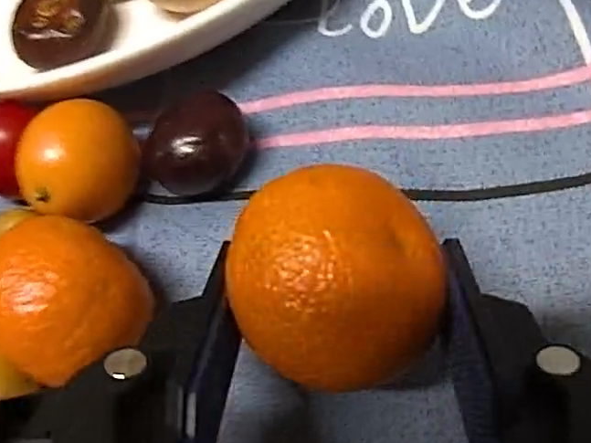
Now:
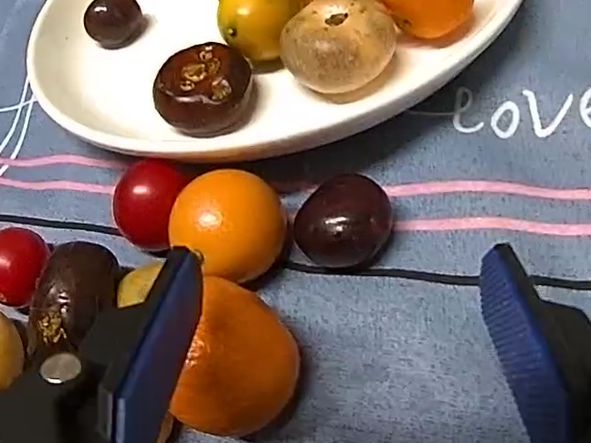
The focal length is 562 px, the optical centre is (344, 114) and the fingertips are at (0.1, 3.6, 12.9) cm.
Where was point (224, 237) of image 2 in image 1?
[65, 171]
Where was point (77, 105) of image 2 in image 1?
out of view
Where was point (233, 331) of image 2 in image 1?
[67, 272]
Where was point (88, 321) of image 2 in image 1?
out of view
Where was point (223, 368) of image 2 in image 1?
[57, 313]
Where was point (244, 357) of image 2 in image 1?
[79, 300]
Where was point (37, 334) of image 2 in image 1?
out of view
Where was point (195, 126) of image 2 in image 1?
[48, 62]
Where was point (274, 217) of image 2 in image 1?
[123, 147]
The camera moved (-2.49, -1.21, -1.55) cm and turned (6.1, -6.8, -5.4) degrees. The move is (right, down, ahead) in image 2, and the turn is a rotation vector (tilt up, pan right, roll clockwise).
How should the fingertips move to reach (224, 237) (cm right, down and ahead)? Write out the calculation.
In image 1: (65, 171)
Lens distortion: too large to triangulate
Depth ~ 15.8 cm
Right of the camera ~ -3.5 cm
Down from the camera ~ 3.6 cm
From the fingertips = (right, down, depth) - fingertips = (-3.5, 3.6, 15.8) - (0.1, 3.6, 12.9) = (-3.6, 0.0, 2.9) cm
Between the fingers? no
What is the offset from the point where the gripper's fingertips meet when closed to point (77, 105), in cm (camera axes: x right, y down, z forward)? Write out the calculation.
In image 1: out of view, so can't triangulate
Depth ~ 23.1 cm
Right of the camera ~ -11.9 cm
Down from the camera ~ -0.4 cm
From the fingertips = (right, down, depth) - fingertips = (-11.9, -0.4, 23.1) - (0.1, 3.6, 12.9) = (-12.0, -4.0, 10.2) cm
Between the fingers? no
